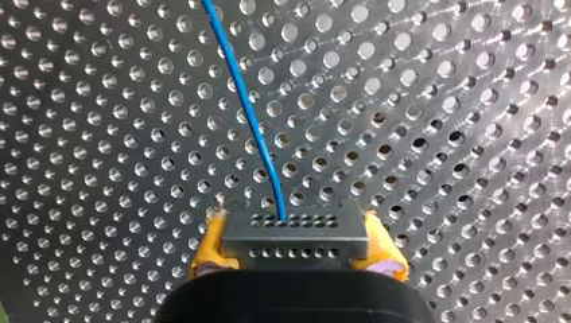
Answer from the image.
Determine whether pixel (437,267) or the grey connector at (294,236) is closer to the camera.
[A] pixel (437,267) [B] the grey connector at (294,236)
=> [B]
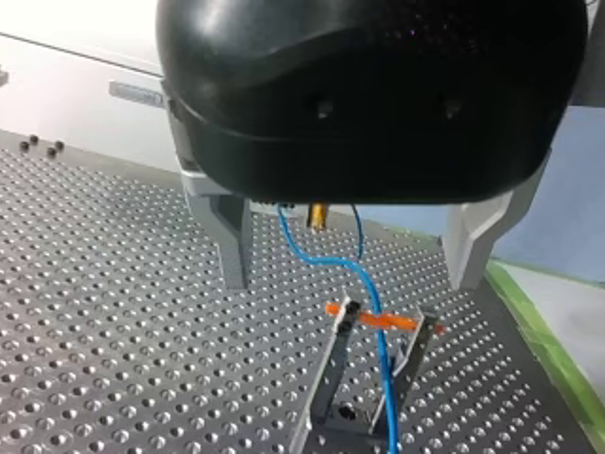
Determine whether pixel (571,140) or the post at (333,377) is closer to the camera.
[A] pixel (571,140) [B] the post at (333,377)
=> [B]
